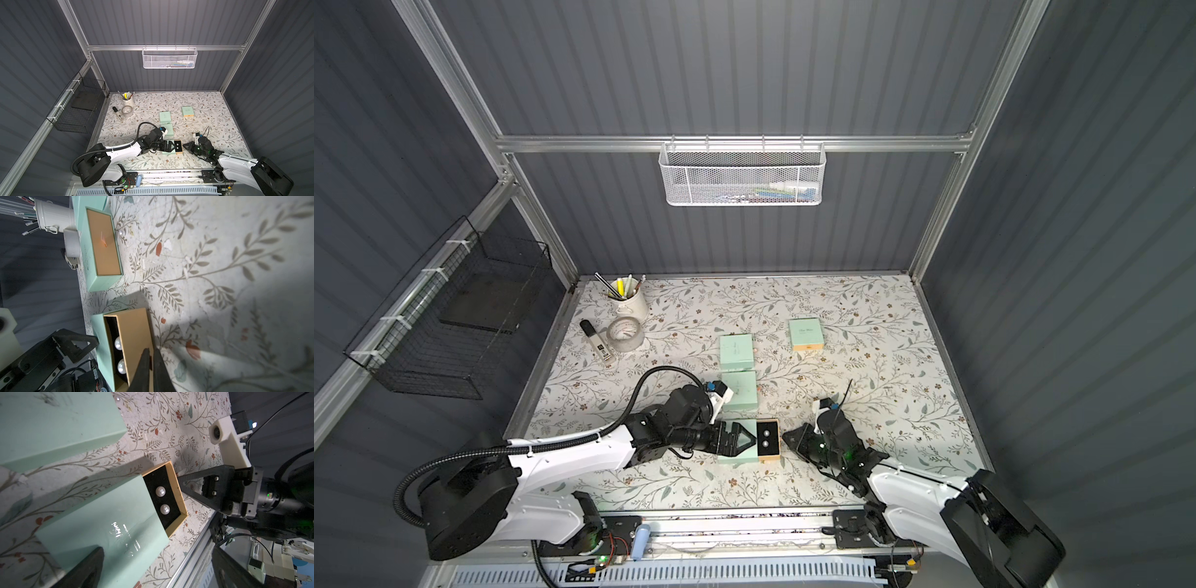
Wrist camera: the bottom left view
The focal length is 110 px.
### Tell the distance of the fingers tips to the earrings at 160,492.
8.3 centimetres

